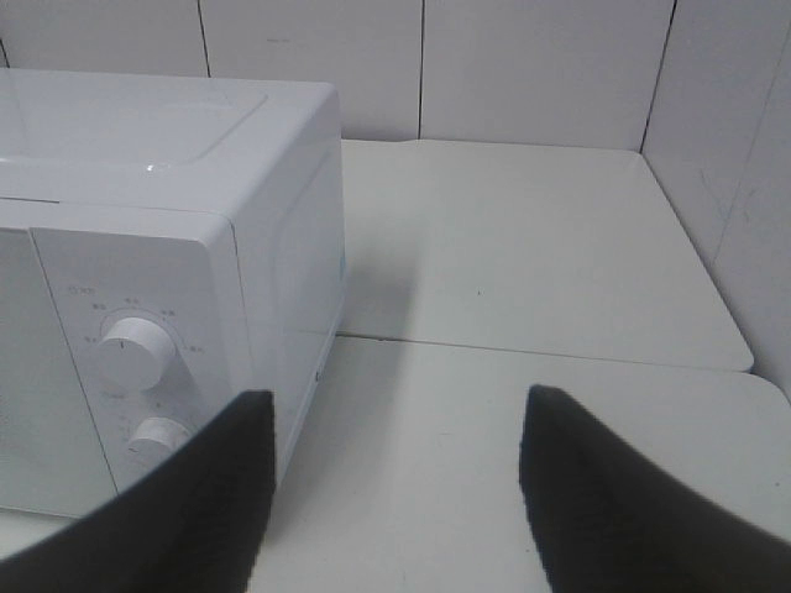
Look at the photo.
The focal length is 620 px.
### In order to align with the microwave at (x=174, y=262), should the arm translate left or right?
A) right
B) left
B

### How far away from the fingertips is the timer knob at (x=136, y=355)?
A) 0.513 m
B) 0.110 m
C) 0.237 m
C

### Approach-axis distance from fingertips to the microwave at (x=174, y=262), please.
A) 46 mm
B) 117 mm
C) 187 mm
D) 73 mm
C

